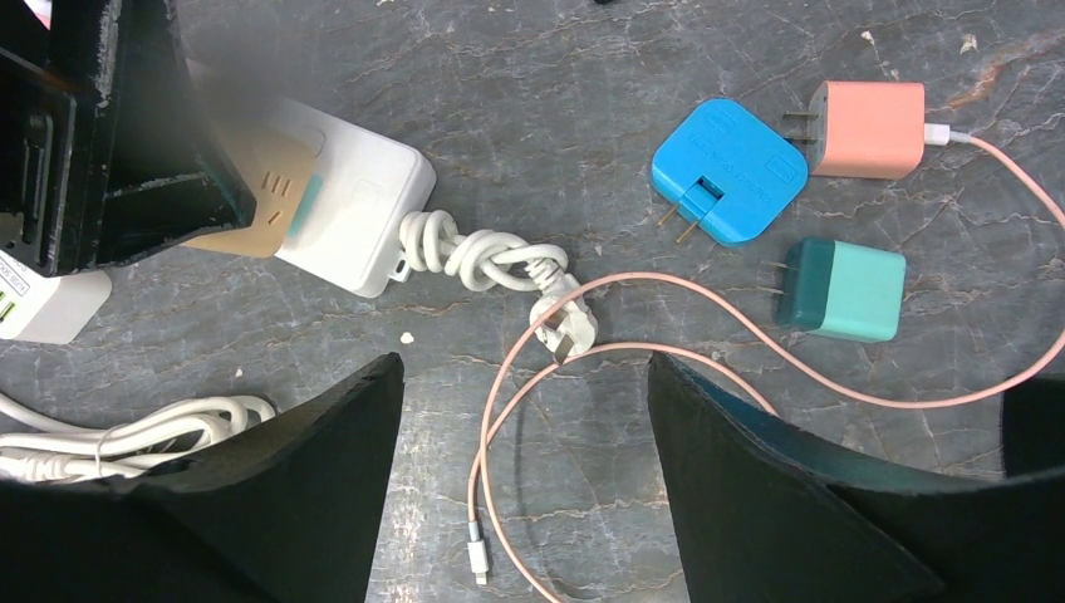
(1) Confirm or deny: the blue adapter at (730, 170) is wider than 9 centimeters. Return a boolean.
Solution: False
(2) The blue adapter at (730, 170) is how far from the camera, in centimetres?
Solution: Approx. 26.2 centimeters.
